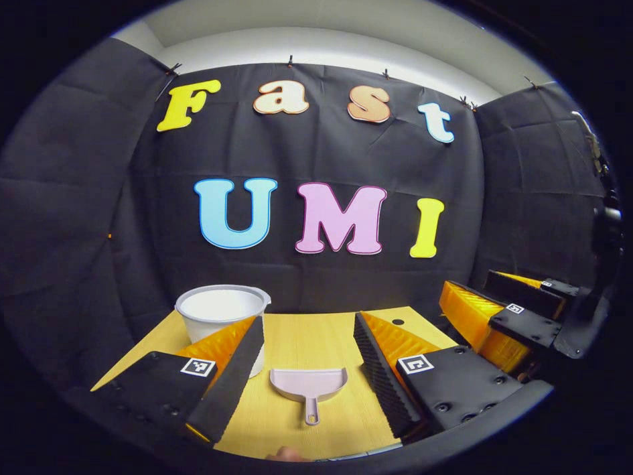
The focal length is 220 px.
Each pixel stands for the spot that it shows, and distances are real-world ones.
(1) What is the distance between pixel [325, 216] and pixel [329, 277], measured point to point? Roughly is fine.
Solution: 25 cm
(2) Measure how much further back pixel [437, 312] is relative to pixel [255, 216]. Roughly is fine.
Solution: 14 cm
(3) Checking: how far is pixel [420, 246] from my camera right now? Roughly is fine.
Solution: 77 cm
(4) From where this photo was taken, how far away is pixel [240, 259]? Roughly is fine.
Solution: 73 cm
(5) What distance separates pixel [325, 216] from the camera? Roughly is fine.
Solution: 74 cm
(6) From this vantage point, how far off is pixel [329, 277]? Roughly is fine.
Solution: 77 cm
(7) If I'm looking through this camera, how far away is pixel [285, 216]? Roughly is fine.
Solution: 73 cm
(8) Give the 3D distance separating pixel [240, 259] and pixel [437, 312]. Roughly is fine.
Solution: 90 cm
